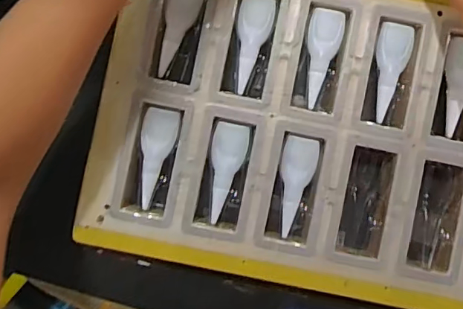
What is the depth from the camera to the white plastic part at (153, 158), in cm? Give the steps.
Opposite edges: (164, 108), (142, 209)
Real span across the line of sight ≈ 8.9 cm
Apparent span = √((164 - 142)² + (209 - 108)²) = 103 px
Focal length ≈ 500 px
Depth = focal length · real span / apparent span = 500 · 8.9 / 103 = 43.2 cm
